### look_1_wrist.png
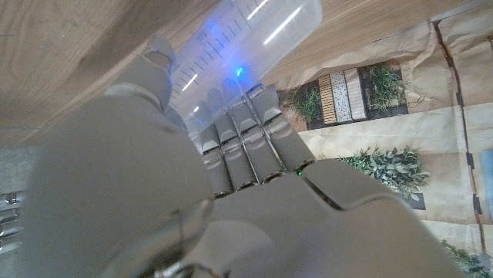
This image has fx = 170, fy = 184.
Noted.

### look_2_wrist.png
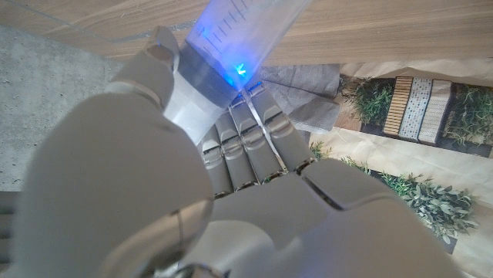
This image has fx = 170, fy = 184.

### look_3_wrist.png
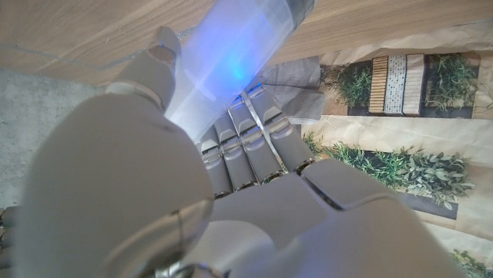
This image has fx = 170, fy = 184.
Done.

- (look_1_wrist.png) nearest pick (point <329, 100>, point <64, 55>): Point <64, 55>.
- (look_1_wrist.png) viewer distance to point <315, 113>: 44.9 cm.
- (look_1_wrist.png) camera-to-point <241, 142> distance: 11.7 cm.
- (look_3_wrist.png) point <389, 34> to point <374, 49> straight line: 3.8 cm.
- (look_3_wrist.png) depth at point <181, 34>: 34.5 cm.
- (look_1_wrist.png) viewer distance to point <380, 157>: 39.5 cm.
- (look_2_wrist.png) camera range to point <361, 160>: 40.9 cm.
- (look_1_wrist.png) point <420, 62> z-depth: 36.4 cm.
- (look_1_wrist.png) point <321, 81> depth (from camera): 45.3 cm.
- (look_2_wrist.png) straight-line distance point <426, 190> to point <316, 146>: 23.1 cm.
